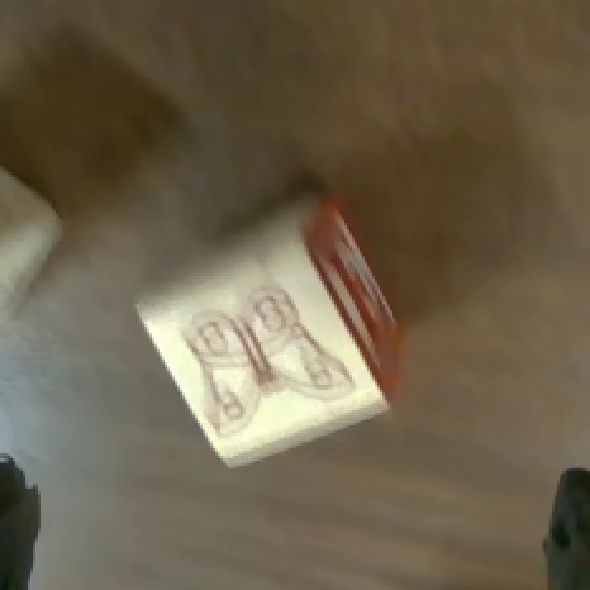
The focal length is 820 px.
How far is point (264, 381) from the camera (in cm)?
13.0
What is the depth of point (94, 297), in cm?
16.8
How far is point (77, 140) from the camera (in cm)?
16.1
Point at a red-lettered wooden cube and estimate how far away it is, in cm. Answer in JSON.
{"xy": [274, 332], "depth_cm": 12.7}
